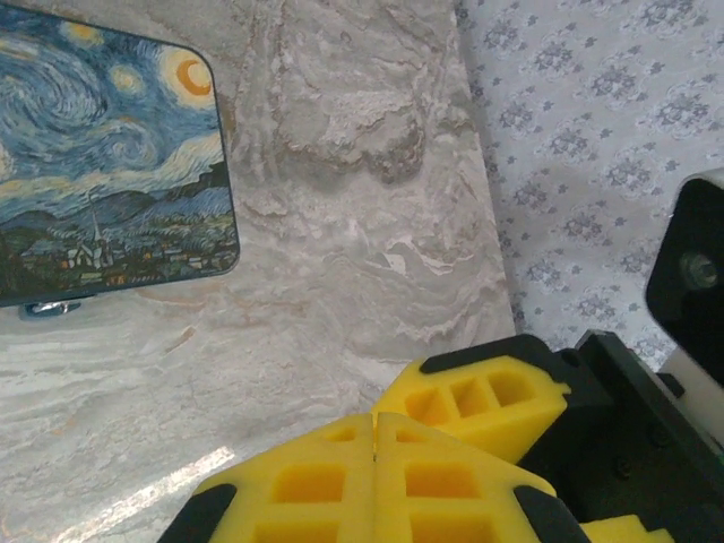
What distance is the table at (373,225) from the camera at?
(A) 11 cm
(B) 22 cm
(C) 45 cm

(C) 45 cm

Which would the camera see as farther away: pixel (375,78) or pixel (181,386)?
(A) pixel (375,78)
(B) pixel (181,386)

(A) pixel (375,78)

Quick one: pixel (2,393) or pixel (492,169), which is farther out from the camera?
(A) pixel (2,393)
(B) pixel (492,169)

(B) pixel (492,169)

which is deeper pixel (677,503) or pixel (292,447)
(A) pixel (292,447)
(B) pixel (677,503)

(B) pixel (677,503)

Where along the depth axis is pixel (438,301), counting from the camera?
(A) 226 cm
(B) 52 cm
(C) 138 cm
(D) 85 cm

(B) 52 cm

Between pixel (2,393) and the table at (373,225), how far is it?
(A) 32 cm
(B) 52 cm

(A) 32 cm

